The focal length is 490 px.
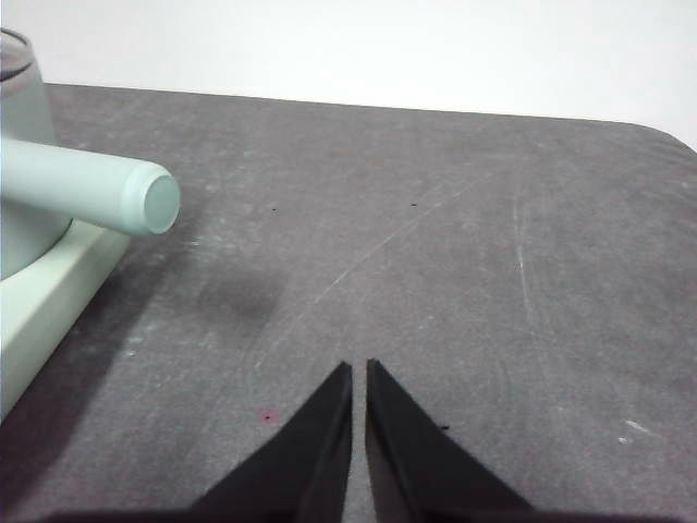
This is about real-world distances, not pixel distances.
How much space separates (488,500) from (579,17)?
0.708m

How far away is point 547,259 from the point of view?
390 millimetres

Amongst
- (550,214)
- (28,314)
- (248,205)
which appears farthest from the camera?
(550,214)

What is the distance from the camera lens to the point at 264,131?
1.897ft

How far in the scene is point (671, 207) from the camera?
48.8cm

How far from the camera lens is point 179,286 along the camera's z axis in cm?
32.8

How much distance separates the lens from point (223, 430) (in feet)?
0.784

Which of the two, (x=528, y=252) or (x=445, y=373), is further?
(x=528, y=252)

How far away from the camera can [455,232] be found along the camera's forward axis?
1.361ft

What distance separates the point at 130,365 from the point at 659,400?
0.294 m

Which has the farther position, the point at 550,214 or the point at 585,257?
the point at 550,214

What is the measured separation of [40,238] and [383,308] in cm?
19.7

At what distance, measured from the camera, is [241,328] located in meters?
0.300

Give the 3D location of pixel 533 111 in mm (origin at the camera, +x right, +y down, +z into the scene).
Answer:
(247, -209, 694)

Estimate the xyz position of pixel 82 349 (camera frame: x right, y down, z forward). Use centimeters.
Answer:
(-15.4, 5.0, 27.6)

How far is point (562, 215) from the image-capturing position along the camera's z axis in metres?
0.456

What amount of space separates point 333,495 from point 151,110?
0.616 m

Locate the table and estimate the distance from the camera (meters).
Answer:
[436,251], 0.389 meters
